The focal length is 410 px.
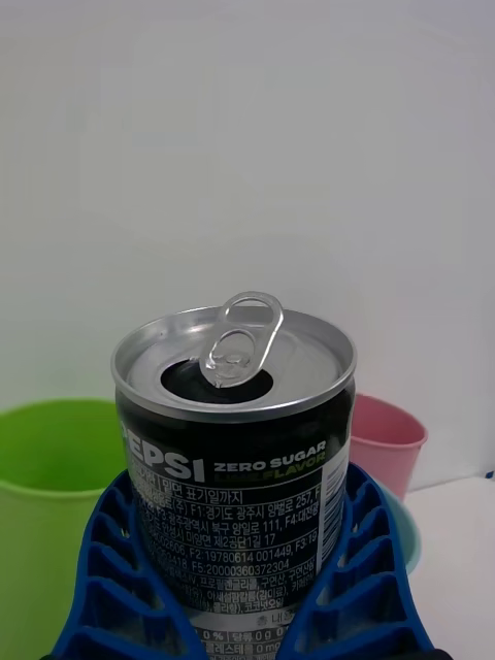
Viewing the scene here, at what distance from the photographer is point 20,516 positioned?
283 mm

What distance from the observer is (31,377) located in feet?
1.304

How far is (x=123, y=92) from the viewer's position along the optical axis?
0.368 metres

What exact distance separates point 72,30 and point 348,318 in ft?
1.443

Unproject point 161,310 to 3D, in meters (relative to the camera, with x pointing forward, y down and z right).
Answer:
(0.441, -0.023, -0.092)

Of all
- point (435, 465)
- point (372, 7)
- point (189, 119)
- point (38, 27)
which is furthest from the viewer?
point (435, 465)

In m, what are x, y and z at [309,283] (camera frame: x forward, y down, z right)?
(0.524, -0.063, 0.083)

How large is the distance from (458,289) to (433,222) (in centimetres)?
13.4

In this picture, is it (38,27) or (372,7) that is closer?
(38,27)

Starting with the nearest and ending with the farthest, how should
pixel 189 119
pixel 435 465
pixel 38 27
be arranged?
pixel 38 27
pixel 189 119
pixel 435 465

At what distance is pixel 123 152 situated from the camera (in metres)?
0.380

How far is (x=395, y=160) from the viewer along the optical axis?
1.757 ft

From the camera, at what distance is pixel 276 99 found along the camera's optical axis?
1.442 feet

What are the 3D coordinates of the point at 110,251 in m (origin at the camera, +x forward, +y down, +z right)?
(0.399, -0.080, -0.133)

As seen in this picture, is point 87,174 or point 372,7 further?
point 372,7

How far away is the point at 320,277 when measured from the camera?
52.9 cm

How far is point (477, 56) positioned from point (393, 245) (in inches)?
10.91

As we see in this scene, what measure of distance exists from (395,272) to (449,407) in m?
0.319

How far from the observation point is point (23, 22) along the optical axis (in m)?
0.324

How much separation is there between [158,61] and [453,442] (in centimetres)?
79.5

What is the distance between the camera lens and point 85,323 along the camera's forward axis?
0.407m

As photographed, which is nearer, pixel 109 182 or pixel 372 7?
pixel 109 182

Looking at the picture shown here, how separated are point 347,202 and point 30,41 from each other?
36.6 centimetres
